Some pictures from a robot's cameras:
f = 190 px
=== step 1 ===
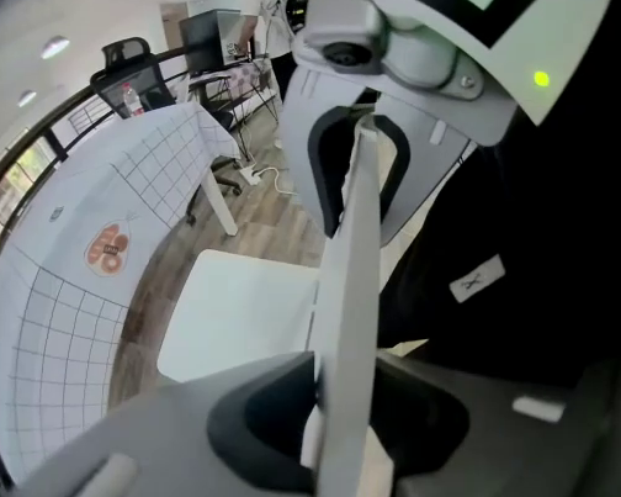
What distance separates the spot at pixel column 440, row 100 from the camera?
5.8 centimetres.
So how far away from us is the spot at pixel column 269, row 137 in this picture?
179.5 centimetres.
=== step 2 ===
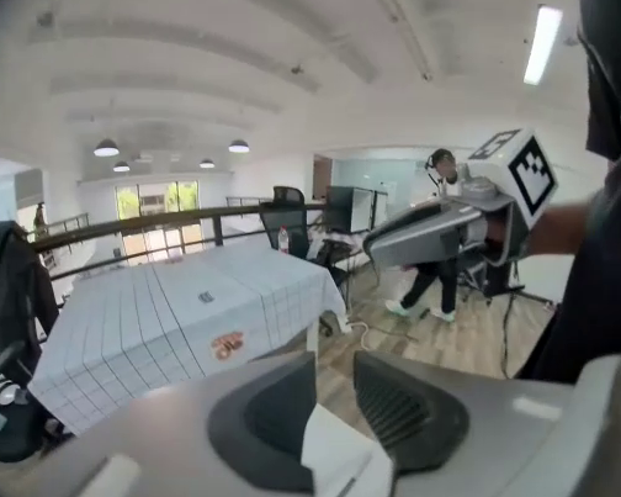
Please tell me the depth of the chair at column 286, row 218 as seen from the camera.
156.0 centimetres.
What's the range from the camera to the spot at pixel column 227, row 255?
107.9 centimetres.
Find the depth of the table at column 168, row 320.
48.5 centimetres.
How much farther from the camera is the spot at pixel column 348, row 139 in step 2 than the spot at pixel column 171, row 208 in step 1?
297.1 centimetres.
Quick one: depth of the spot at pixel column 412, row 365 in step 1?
6.5 centimetres.
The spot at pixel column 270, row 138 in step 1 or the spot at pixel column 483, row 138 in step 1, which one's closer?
The spot at pixel column 483, row 138 in step 1.
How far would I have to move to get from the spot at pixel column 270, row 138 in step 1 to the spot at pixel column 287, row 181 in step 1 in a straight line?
77.2 centimetres.
